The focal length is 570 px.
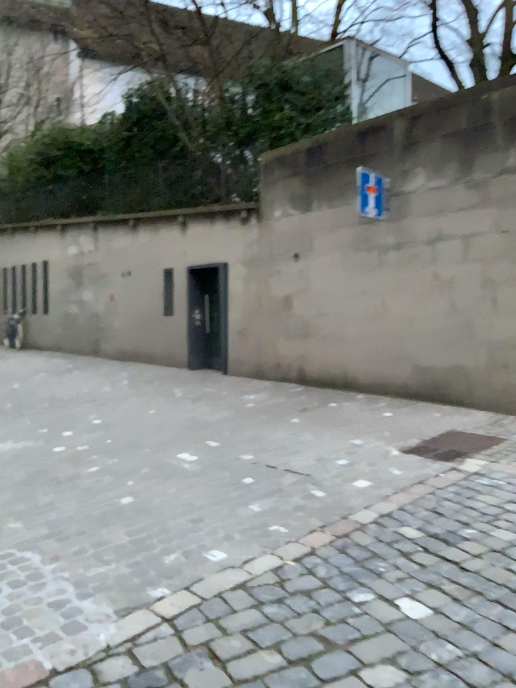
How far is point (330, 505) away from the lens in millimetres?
3520

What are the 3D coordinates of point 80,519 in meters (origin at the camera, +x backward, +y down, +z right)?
(-3.40, 1.08, -1.05)

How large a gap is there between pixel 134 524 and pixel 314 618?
1347 mm

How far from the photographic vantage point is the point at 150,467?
172 inches

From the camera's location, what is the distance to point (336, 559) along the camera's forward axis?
9.32ft

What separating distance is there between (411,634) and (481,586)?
0.52m

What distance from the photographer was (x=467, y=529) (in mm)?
3127

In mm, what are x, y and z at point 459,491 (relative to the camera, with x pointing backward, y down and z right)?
(-3684, 1001, 1306)

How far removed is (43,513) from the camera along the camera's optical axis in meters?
3.51

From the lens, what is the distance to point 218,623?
2289 mm

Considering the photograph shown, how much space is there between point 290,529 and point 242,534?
28 centimetres

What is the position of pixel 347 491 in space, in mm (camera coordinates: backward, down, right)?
(-3740, 1016, 587)

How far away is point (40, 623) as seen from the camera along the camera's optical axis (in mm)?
2318

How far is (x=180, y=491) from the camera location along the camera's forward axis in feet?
12.5

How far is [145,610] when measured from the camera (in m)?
2.40
